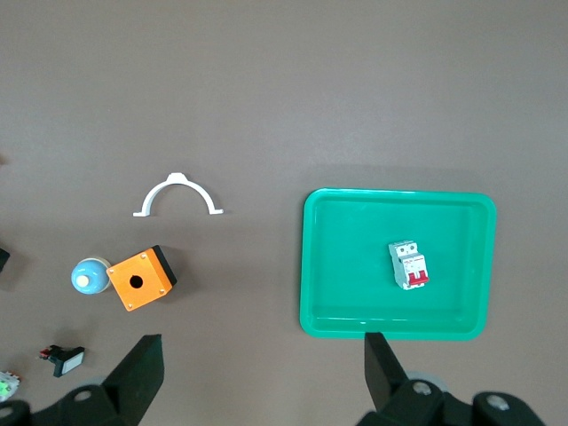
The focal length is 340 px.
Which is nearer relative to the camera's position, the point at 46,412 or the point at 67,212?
the point at 46,412

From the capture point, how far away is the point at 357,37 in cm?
57.5

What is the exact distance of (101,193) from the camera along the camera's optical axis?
0.595 metres

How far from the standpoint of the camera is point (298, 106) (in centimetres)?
58.6

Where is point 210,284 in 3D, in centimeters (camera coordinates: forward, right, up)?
(61.8, -13.6, -12.6)

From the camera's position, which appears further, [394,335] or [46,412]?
[394,335]

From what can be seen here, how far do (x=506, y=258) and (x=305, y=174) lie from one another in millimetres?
400

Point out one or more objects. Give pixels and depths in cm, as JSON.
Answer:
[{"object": "green tray", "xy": [311, 267], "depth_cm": 61.3}, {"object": "breaker", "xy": [408, 264], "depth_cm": 55.7}]

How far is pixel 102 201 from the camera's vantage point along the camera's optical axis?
23.49 inches

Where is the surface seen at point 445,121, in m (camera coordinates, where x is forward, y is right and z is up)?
(0.594, 0.276, 0.162)

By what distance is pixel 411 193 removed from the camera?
584 mm

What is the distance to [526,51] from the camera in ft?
1.913

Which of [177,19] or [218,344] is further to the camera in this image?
[218,344]

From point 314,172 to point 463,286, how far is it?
34.5cm

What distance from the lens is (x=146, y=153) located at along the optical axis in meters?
0.589

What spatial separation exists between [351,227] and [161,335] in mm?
396

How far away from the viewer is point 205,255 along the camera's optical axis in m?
0.612

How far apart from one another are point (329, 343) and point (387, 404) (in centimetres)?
56.9
